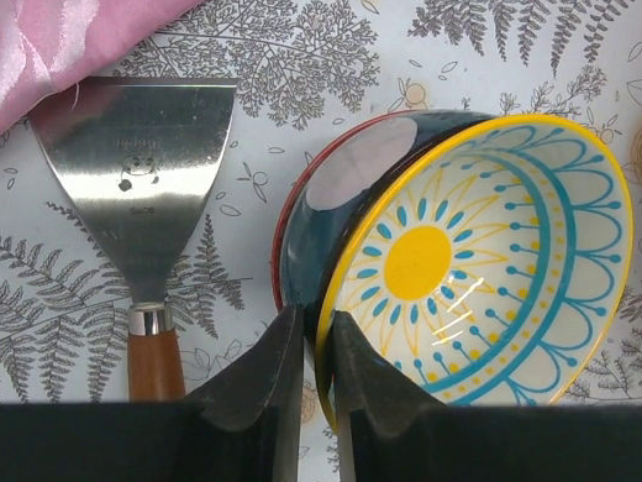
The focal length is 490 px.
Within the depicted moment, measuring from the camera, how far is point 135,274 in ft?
0.71

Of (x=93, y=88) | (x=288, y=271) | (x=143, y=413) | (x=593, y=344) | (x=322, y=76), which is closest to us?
(x=143, y=413)

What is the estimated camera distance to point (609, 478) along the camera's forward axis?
0.03m

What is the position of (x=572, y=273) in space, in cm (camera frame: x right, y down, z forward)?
(9.5, 1.2, 18.1)

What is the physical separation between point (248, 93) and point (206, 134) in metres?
0.03

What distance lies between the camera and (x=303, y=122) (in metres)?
0.23

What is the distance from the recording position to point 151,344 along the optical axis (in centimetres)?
21.2

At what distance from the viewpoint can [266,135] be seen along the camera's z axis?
22.7 centimetres

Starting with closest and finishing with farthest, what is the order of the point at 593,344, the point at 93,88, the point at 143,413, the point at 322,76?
the point at 143,413
the point at 593,344
the point at 93,88
the point at 322,76

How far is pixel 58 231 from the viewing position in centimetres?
21.4

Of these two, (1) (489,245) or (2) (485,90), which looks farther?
(2) (485,90)

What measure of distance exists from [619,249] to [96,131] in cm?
20.9

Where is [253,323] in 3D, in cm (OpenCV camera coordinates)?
(-3.4, 4.1, 24.0)

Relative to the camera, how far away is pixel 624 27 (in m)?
0.26

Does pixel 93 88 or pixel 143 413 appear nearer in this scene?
pixel 143 413

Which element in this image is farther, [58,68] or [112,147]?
[112,147]

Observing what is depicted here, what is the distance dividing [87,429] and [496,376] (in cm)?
18.5

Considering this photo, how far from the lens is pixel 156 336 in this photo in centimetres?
21.3

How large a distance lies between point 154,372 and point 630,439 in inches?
8.23

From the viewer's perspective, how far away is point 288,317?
0.13m

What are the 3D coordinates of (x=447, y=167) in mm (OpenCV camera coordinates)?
(43, -25, 167)

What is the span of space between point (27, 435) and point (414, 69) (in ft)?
0.77

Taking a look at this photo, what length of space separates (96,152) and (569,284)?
0.20 metres
